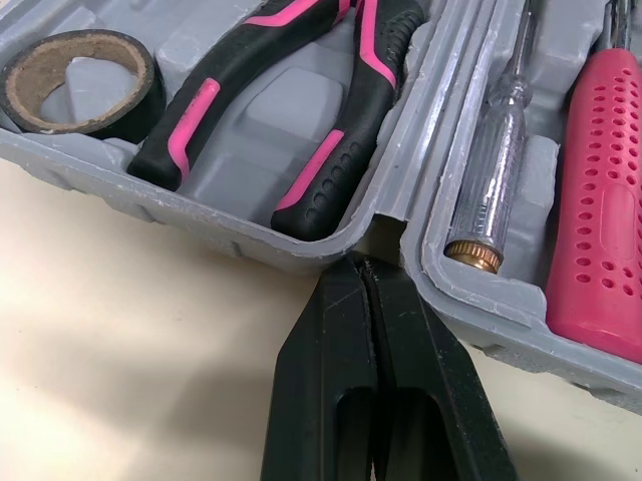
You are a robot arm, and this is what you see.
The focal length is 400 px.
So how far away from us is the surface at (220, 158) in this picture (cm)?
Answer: 10.7 centimetres
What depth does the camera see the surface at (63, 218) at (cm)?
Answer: 10.5 centimetres
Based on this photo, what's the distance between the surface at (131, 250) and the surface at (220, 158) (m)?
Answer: 0.033 metres
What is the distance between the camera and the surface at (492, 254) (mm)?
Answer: 94 millimetres
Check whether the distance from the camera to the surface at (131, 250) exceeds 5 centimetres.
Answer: yes
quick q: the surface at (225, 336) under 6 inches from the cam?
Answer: yes
